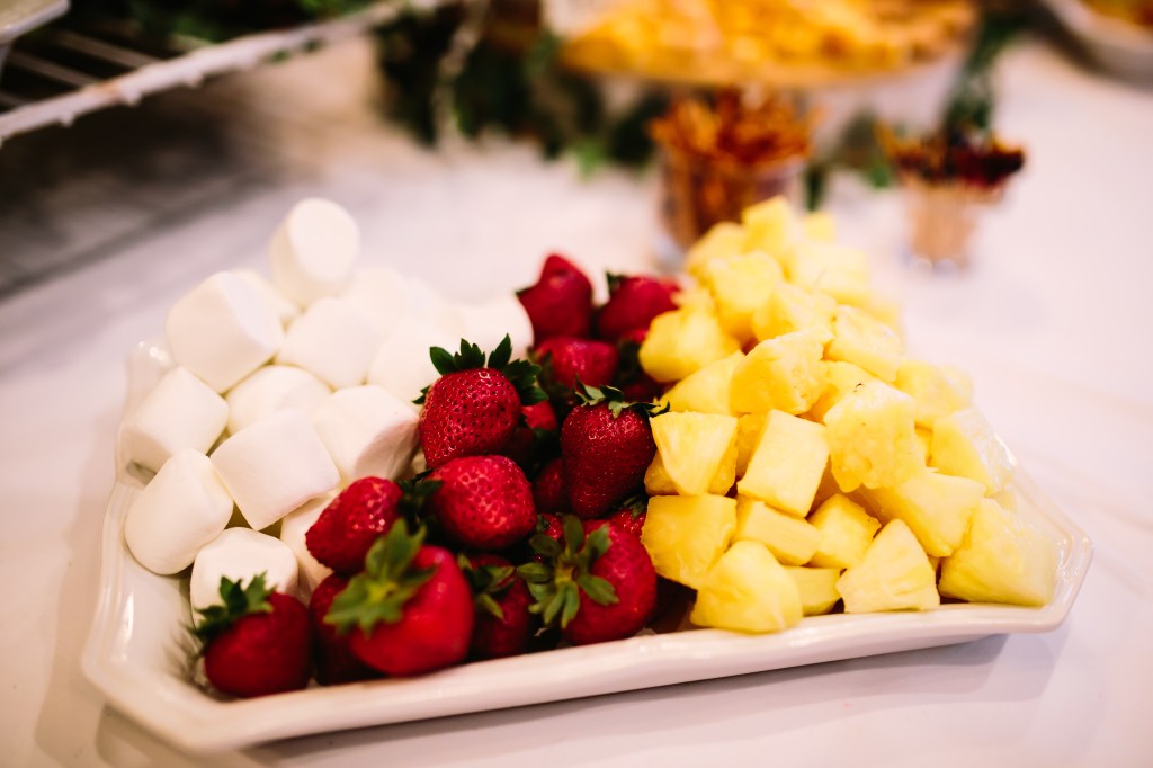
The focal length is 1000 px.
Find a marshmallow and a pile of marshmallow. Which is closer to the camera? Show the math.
Marshmallow: pixel (275, 467), depth ≈ 31.4 cm
Pile of marshmallow: pixel (286, 402), depth ≈ 34.9 cm
Depths: 31.4 < 34.9
Answer: marshmallow
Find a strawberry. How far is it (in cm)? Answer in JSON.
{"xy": [405, 607], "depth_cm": 27.6}
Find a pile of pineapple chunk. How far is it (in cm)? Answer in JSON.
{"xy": [820, 444], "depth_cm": 31.6}
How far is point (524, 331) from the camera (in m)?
0.39
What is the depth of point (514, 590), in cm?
30.7
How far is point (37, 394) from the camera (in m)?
0.44
